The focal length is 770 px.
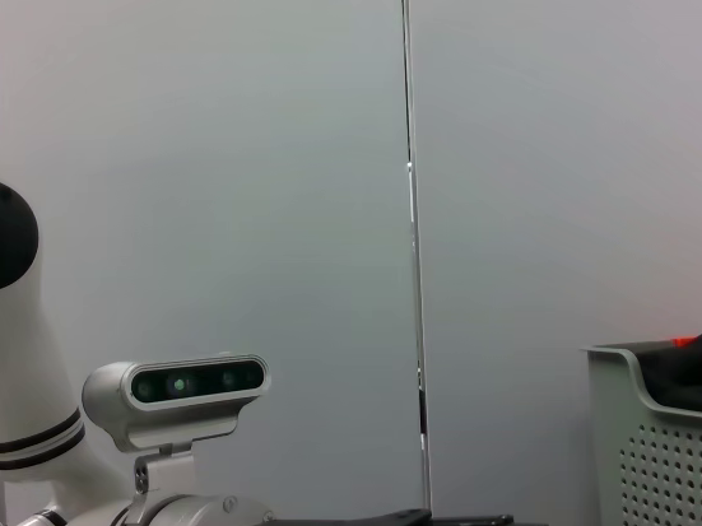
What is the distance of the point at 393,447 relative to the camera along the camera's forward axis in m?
0.73

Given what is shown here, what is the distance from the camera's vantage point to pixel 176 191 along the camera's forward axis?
0.71m

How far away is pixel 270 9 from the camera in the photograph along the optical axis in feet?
2.36

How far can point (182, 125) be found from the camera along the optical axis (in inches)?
28.04

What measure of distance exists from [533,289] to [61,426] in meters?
0.47

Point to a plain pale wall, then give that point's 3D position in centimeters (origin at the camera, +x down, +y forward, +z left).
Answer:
(556,163), at (-9.6, 74.6, -19.8)

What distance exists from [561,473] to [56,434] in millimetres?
495

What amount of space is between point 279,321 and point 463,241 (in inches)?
7.49

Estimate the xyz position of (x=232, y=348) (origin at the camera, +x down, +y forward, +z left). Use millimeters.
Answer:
(80, 718, 110)

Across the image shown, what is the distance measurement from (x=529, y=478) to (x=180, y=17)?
53.8 centimetres

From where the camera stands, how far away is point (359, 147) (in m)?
0.73

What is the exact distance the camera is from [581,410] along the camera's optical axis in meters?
0.74

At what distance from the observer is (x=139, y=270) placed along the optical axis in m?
0.71

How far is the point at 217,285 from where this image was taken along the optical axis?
2.351 feet

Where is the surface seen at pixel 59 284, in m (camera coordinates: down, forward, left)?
(0.020, 0.705, 0.263)
